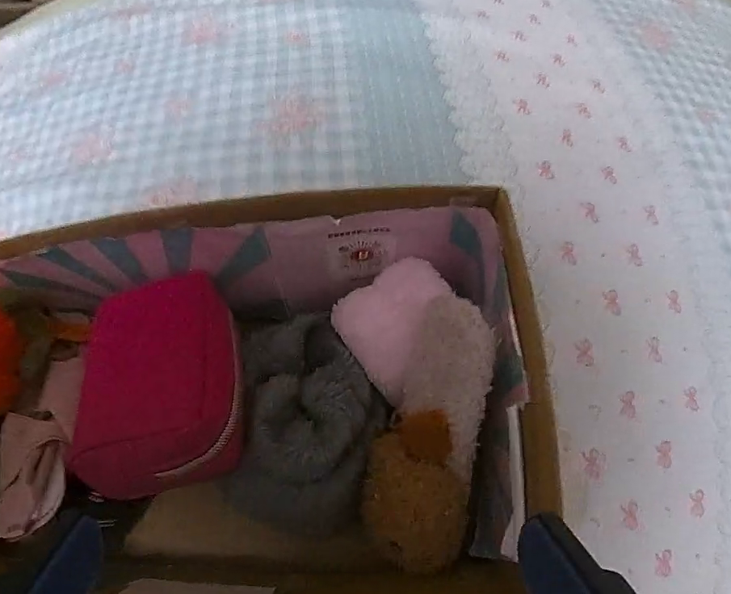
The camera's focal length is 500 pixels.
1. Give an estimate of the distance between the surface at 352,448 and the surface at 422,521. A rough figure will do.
4cm
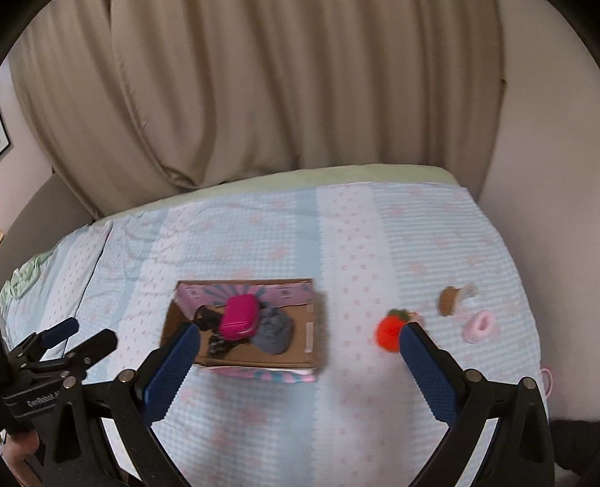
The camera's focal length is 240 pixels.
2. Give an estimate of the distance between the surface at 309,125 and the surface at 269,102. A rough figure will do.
16cm
